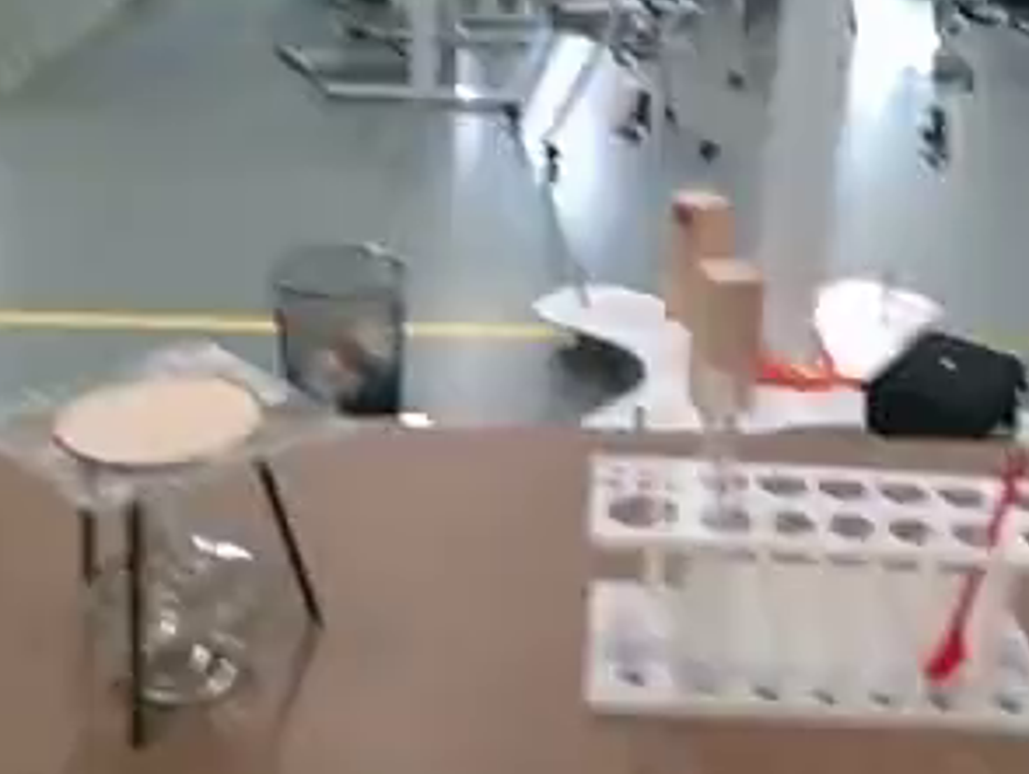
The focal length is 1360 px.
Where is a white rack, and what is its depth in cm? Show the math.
Position in the image: (789, 600)
Edges: (835, 722), (848, 470)
Span in the image = sqrt((848 - 835)^2 + (722 - 470)^2) = 252 px
Physical span: about 11.8 cm
Distance = focal length * physical span / span in the image = 1360 * 11.8 / 252 = 63.7 cm
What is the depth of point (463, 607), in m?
0.693
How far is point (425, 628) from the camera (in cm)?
67.6
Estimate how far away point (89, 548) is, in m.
0.637
